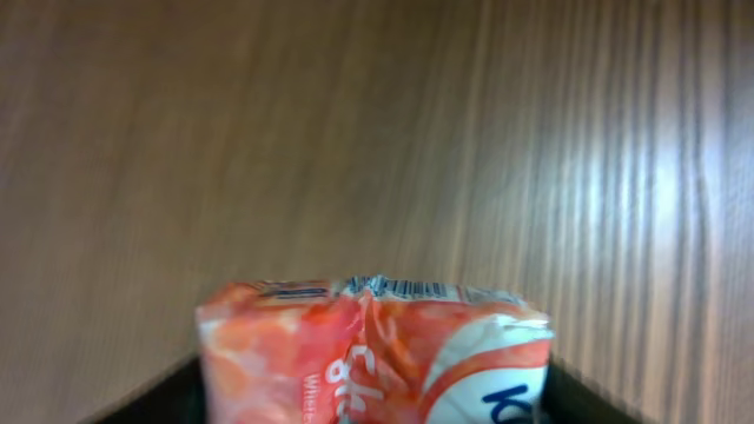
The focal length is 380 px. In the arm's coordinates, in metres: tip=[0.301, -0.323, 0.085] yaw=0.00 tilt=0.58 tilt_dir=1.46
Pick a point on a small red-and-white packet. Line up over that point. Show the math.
Small red-and-white packet: pixel (362, 349)
Going straight down, the gripper lands at: (372, 350)
Gap right in the image ≈ -0.004 m
Gap up in the image ≈ 0.007 m
Image right, in the arm's axes = (cos(yaw), sin(yaw)) = (cos(0.00), sin(0.00)) = (1.000, 0.000)
Image up, in the arm's axes = (-sin(yaw), cos(yaw)) = (0.000, 1.000)
Move = gap right × image right + gap up × image up = -0.004 × (1.000, 0.000) + 0.007 × (0.000, 1.000) = (-0.004, 0.007) m
Goal = tip + move = (0.301, -0.323) + (-0.004, 0.007) = (0.297, -0.316) m
Length of the move = √((-0.004)² + 0.007²) = 0.008 m
Already lined up (within 0.02 m)? 0.008 < 0.02, so yes
